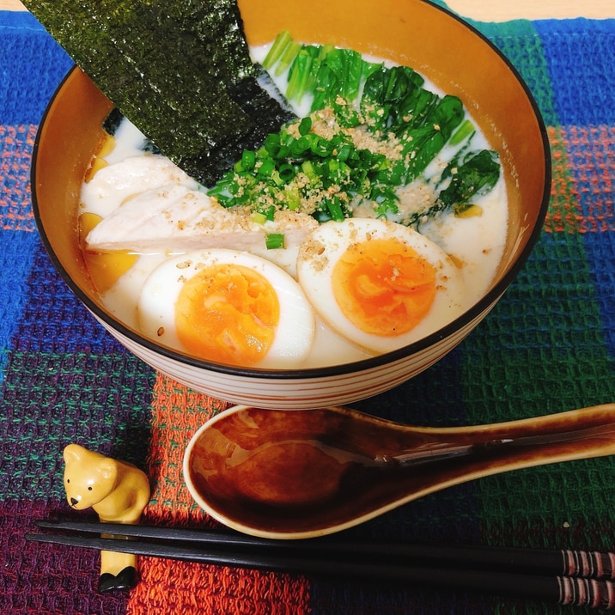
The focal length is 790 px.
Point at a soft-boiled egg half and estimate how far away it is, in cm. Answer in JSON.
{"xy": [228, 310], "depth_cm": 23.9}
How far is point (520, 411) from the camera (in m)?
0.246
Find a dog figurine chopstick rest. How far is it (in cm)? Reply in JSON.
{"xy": [108, 502], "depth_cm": 22.3}
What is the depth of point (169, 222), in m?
0.250
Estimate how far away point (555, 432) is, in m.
0.236
